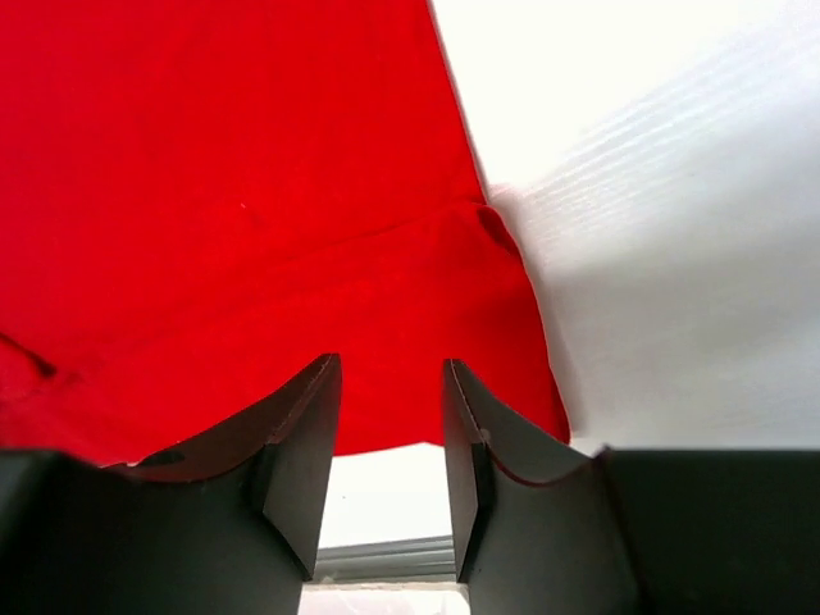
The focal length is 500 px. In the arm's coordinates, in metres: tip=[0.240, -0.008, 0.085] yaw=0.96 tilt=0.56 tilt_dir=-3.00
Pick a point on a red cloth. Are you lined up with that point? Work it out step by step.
Red cloth: at (240, 192)
Where the gripper would land: (466, 276)
Offset right in the picture ≈ -0.111 m
Offset up in the picture ≈ 0.025 m
Picture right, in the arm's axes = (cos(yaw), sin(yaw)) = (cos(0.96), sin(0.96)) = (0.574, 0.819)
Picture up, in the arm's axes = (-sin(yaw), cos(yaw)) = (-0.819, 0.574)
Move = offset right × picture right + offset up × picture up = -0.111 × (0.574, 0.819) + 0.025 × (-0.819, 0.574) = (-0.084, -0.077) m
Target = tip + move = (0.240, -0.008) + (-0.084, -0.077) = (0.156, -0.085) m
Distance to move = √((-0.084)² + (-0.077)²) = 0.114 m
Lined up (within 0.02 m)? 0.114 ≥ 0.02, so no
